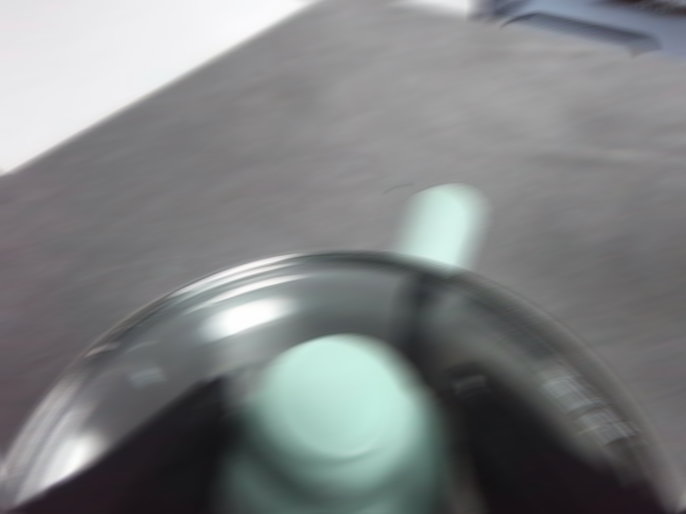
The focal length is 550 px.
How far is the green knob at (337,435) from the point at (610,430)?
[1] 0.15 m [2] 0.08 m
[2] 0.08 m
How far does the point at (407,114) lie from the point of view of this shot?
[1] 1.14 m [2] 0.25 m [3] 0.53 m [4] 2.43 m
[3] 0.53 m
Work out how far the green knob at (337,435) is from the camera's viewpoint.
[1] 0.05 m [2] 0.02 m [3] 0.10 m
[3] 0.10 m
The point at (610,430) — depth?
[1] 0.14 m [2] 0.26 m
[1] 0.14 m
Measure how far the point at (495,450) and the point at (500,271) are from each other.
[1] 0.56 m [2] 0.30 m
[2] 0.30 m
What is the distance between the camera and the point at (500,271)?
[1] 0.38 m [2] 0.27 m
[1] 0.38 m
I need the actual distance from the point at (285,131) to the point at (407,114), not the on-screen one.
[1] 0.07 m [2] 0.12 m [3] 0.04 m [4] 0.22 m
[2] 0.12 m
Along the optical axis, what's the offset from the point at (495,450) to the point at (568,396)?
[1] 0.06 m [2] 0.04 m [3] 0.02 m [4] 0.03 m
[1] 0.06 m
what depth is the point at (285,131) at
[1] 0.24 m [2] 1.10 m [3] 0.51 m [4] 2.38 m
[3] 0.51 m
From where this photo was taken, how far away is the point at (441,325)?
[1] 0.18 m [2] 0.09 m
[1] 0.18 m
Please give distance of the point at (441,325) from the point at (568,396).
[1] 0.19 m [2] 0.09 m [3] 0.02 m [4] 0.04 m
[4] 0.04 m
